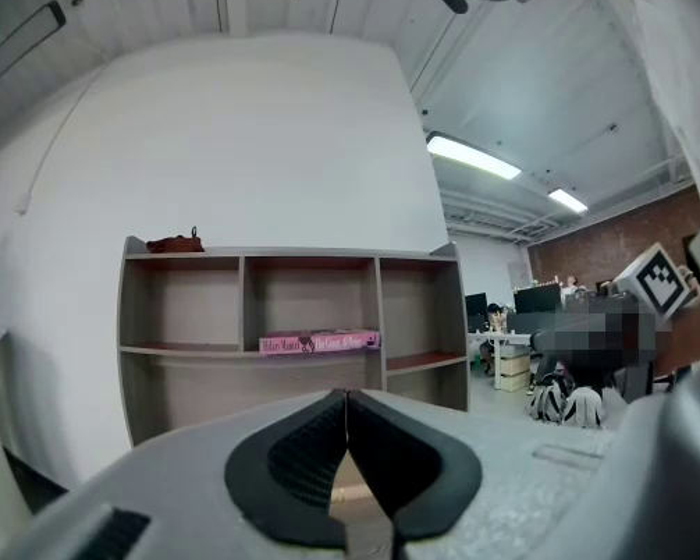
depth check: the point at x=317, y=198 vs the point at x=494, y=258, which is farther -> The point at x=494, y=258
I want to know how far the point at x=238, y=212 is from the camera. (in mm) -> 572mm
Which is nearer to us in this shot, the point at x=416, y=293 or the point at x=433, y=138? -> The point at x=416, y=293
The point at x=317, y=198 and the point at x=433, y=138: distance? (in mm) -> 1443mm
